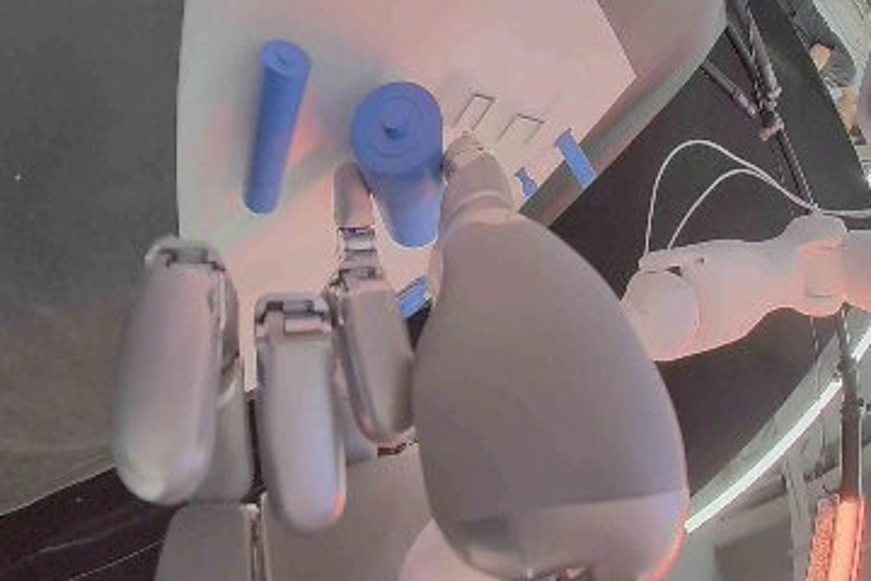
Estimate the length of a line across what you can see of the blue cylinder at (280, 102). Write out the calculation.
Actual span ≈ 4.7 cm
Edge pixels: (266, 210), (288, 42)
Span in the image = √((288 − 266)² + (210 − 42)²) = 169 px
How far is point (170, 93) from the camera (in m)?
0.073
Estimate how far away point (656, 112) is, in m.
0.568
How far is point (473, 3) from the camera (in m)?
0.114
